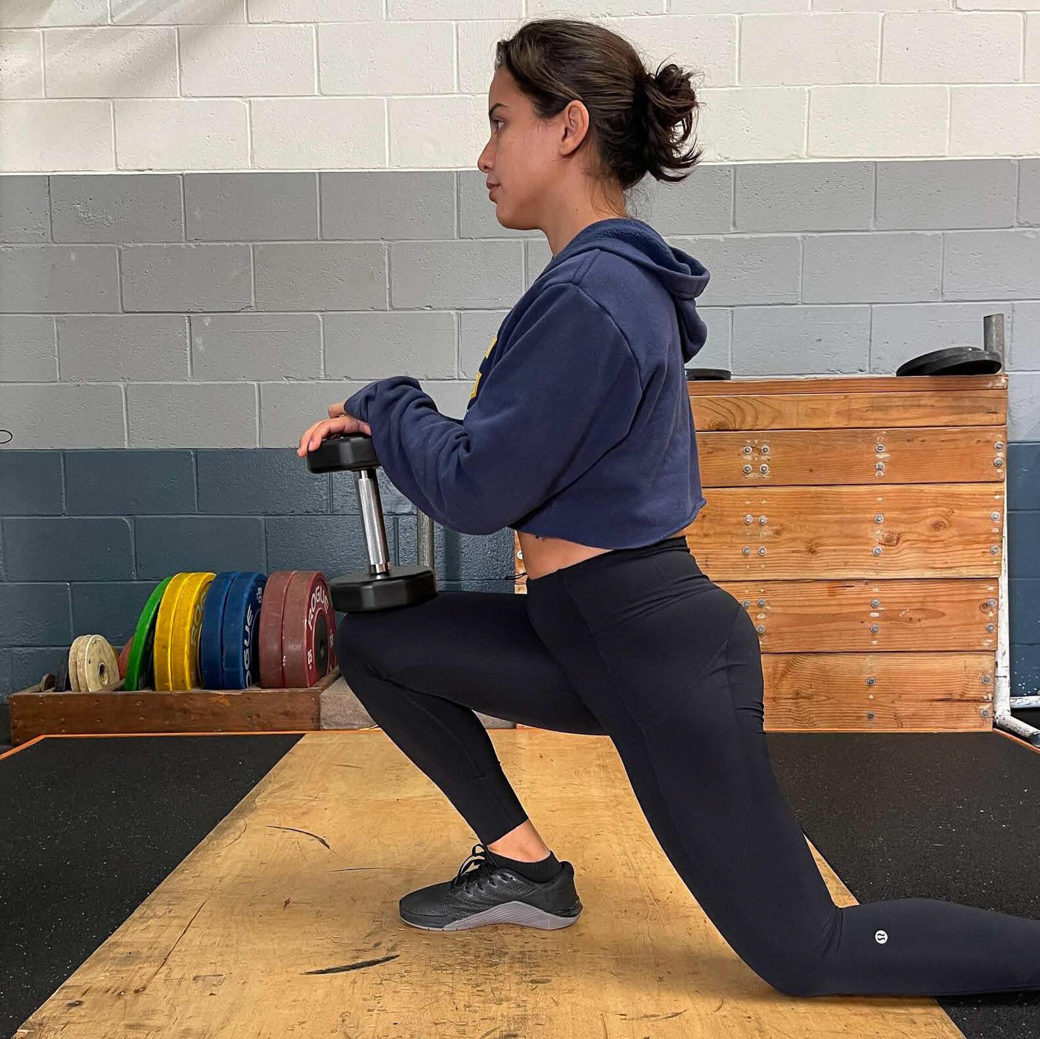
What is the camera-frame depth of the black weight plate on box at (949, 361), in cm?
303.1
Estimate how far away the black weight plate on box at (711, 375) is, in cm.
314.6
